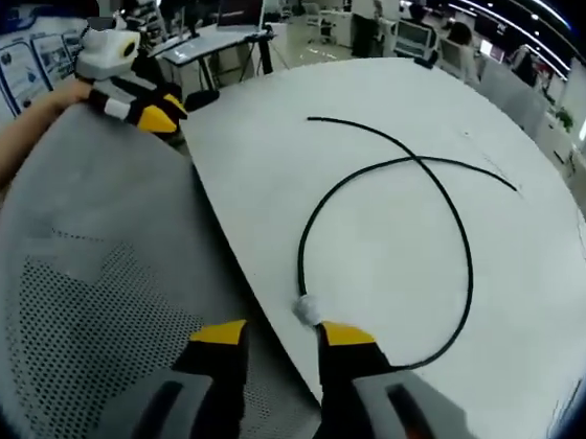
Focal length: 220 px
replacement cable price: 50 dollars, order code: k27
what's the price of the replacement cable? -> the replacement cable costs 50 dollars.
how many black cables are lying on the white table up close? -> there is one black cable on the table.
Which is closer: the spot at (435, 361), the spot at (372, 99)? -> Should be the spot at (435, 361).
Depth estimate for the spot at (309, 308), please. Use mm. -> Around 211 mm.
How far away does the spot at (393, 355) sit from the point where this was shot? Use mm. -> 186 mm from the camera.
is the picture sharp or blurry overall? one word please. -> blurry
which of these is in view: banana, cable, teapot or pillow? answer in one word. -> cable
